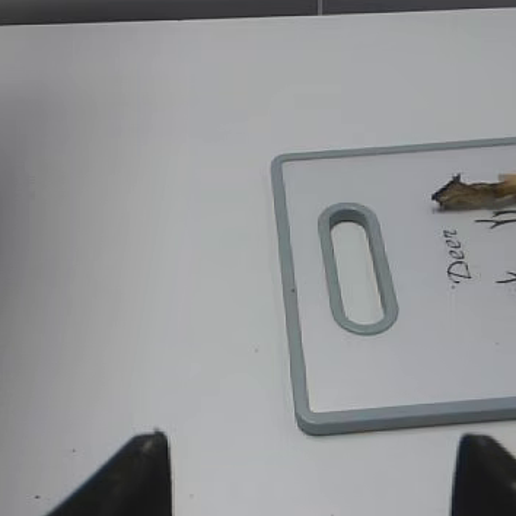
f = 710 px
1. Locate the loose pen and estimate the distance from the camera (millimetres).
I don't see a loose pen.
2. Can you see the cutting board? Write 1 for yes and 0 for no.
1
